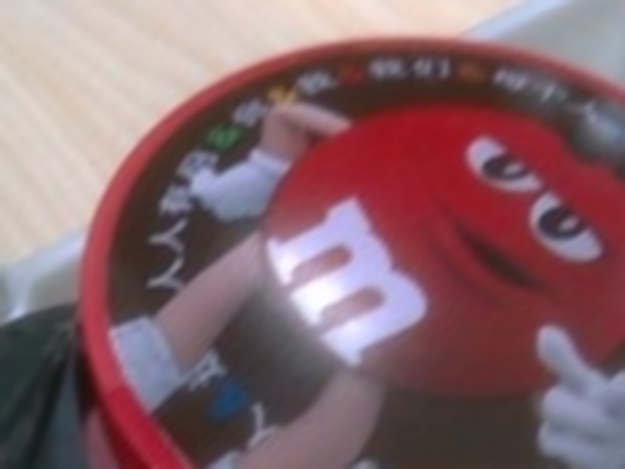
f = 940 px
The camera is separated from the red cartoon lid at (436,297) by 8.1 cm.
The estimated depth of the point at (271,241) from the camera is 8.5 cm.
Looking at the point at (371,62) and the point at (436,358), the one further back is the point at (371,62).
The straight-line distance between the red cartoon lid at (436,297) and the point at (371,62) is 3.4 cm.
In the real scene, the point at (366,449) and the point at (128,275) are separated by 2.7 cm, point to point.
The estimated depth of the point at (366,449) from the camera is 7.3 cm.
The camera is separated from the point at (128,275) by 8.4 cm.
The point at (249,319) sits 8.0 cm from the camera.
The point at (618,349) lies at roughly 7.9 cm from the camera.
